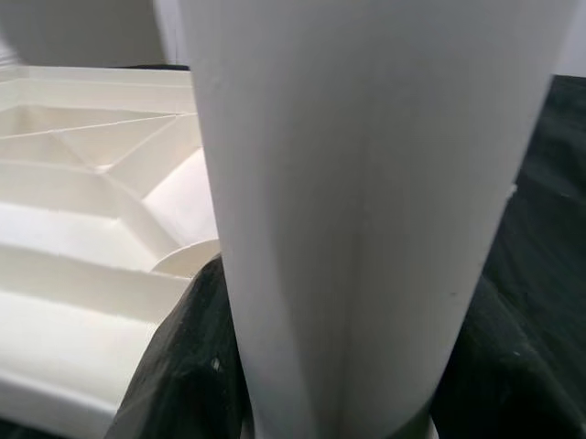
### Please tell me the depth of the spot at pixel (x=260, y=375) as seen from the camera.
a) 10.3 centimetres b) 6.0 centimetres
b

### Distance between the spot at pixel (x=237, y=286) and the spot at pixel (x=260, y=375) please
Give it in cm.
1.6 centimetres

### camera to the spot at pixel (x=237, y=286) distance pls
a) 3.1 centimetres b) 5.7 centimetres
b

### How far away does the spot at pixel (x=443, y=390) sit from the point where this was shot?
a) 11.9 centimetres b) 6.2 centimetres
b

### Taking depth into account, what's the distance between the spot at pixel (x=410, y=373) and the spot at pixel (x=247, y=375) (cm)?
2.7 centimetres

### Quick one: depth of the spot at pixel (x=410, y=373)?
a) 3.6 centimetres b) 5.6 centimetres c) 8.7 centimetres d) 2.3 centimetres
b

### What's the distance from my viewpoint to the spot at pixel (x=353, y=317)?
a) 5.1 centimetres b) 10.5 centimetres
a

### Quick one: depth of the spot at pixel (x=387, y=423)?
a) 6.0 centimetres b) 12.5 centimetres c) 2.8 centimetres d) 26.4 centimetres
a

